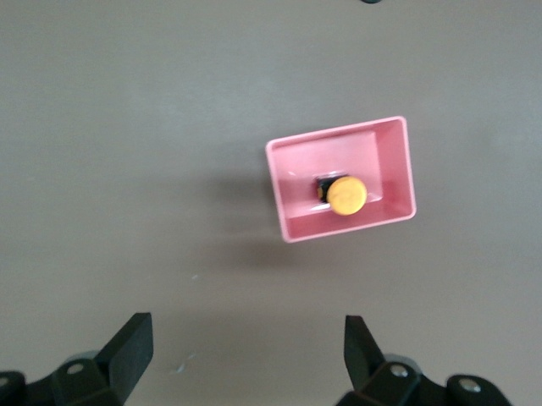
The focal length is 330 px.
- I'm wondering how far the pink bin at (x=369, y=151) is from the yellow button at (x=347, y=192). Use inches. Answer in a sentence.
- The estimated distance from the pink bin at (x=369, y=151) to the yellow button at (x=347, y=192) is 4.0 inches.
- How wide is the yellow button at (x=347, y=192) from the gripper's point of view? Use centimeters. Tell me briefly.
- Measured across, the yellow button at (x=347, y=192) comes to 4.0 centimeters.
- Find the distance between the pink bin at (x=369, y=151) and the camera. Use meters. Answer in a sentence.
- The distance between the lens and the pink bin at (x=369, y=151) is 0.403 meters.
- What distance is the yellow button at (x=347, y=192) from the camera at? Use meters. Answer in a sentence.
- The yellow button at (x=347, y=192) appears at a camera distance of 0.327 meters.
